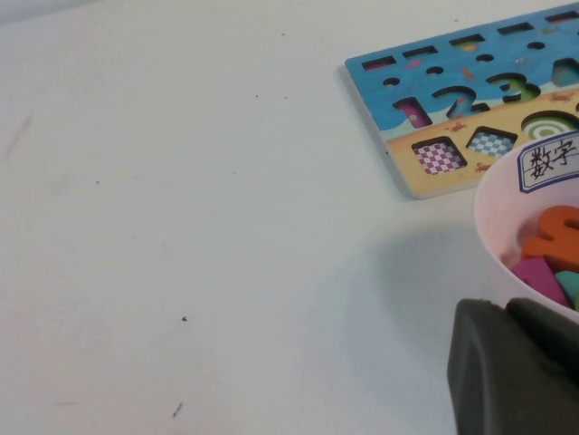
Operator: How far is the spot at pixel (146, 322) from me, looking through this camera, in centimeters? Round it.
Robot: approx. 32 cm
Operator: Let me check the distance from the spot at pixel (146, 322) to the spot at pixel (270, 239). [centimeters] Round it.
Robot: approx. 9 cm
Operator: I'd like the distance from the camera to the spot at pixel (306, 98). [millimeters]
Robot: approx. 454 mm
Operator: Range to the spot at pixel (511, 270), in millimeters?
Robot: approx. 275 mm
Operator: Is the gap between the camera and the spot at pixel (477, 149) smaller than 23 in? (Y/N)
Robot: Y
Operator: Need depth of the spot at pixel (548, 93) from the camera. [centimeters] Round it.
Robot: approx. 40 cm
